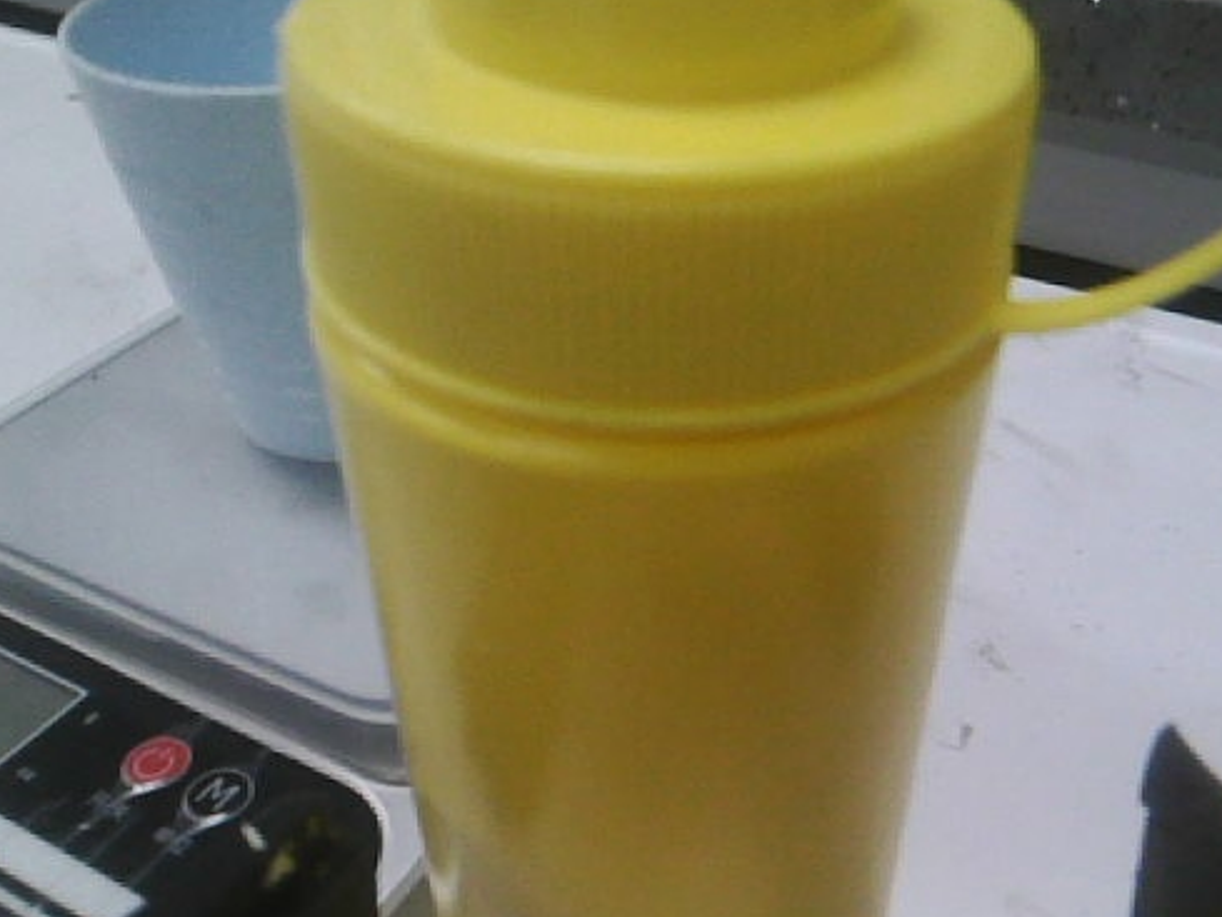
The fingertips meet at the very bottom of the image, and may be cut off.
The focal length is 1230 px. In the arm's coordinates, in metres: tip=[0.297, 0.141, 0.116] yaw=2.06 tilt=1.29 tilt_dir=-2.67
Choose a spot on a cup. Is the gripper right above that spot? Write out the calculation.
Cup: at (166, 48)
Going straight down, the gripper lands: below the image
Error right in the image ≈ -0.112 m
Error up in the image ≈ 0.176 m
Image right, in the arm's axes = (cos(yaw), sin(yaw)) = (cos(2.06), sin(2.06)) = (-0.470, 0.883)
Image up, in the arm's axes = (-sin(yaw), cos(yaw)) = (-0.883, -0.470)
Move = error right · image right + error up · image up = -0.112 · (-0.470, 0.883) + 0.176 · (-0.883, -0.470) = (-0.103, -0.182) m
New position = tip + move = (0.297, 0.141) + (-0.103, -0.182) = (0.194, -0.041) m
Length of the move = √((-0.103)² + (-0.182)²) = 0.209 m
Lined up (within 0.02 m)? 0.209 ≥ 0.02, so no
